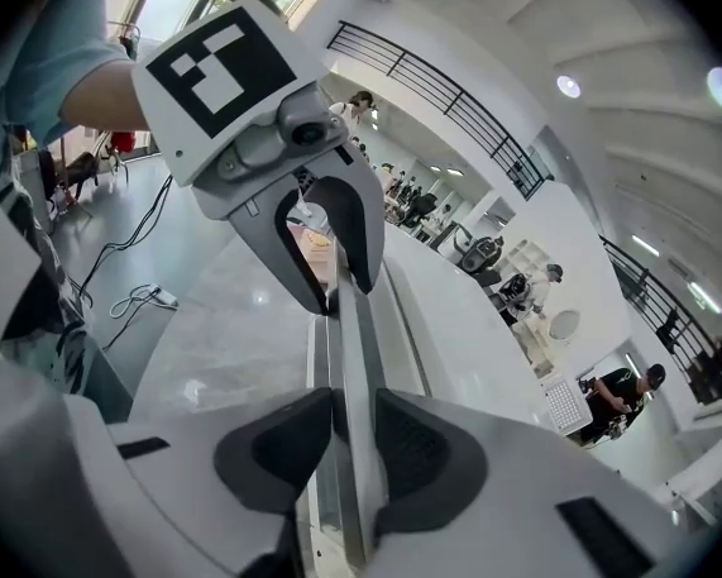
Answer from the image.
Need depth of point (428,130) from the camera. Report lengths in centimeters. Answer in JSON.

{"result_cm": 354.8}

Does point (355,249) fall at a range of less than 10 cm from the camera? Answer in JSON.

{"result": false}

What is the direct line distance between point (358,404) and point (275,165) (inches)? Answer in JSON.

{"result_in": 5.8}

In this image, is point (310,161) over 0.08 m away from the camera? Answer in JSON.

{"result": true}

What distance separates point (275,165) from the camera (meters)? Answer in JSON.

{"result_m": 0.095}

